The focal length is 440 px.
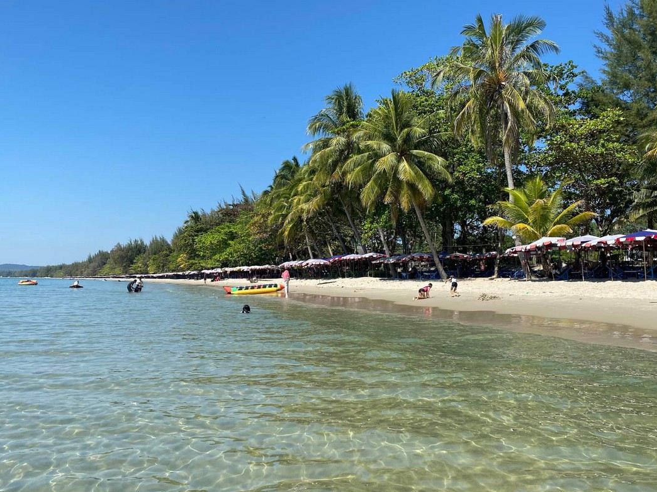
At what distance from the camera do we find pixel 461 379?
6989mm

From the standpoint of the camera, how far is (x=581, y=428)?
16.0 feet

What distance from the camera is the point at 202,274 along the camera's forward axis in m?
79.2

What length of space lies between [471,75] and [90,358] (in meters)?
20.4

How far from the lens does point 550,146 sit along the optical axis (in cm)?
2498

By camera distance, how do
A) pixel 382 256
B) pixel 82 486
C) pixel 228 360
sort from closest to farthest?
pixel 82 486
pixel 228 360
pixel 382 256

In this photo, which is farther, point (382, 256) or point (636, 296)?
point (382, 256)

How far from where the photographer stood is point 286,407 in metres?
5.98

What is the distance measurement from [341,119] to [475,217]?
1284 centimetres

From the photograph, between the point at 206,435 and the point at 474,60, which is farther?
the point at 474,60

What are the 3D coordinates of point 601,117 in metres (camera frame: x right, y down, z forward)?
(15.42, -7.26, 24.25)

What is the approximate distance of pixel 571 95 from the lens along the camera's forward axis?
89.4 ft

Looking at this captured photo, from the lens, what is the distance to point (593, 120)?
77.8ft

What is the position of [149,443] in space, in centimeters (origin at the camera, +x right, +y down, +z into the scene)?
(-200, 222, 501)

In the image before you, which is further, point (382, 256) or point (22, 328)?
point (382, 256)

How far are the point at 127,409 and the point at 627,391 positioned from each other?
276 inches

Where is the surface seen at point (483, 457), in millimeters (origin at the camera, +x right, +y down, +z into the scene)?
(1542, 2105, 4308)

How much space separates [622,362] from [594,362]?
0.45 metres

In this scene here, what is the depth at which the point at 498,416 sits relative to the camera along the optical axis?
17.6ft

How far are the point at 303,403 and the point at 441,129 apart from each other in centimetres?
2587

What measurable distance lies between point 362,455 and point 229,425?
1844 millimetres

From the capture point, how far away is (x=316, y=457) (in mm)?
4493

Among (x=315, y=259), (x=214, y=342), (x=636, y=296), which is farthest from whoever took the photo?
(x=315, y=259)
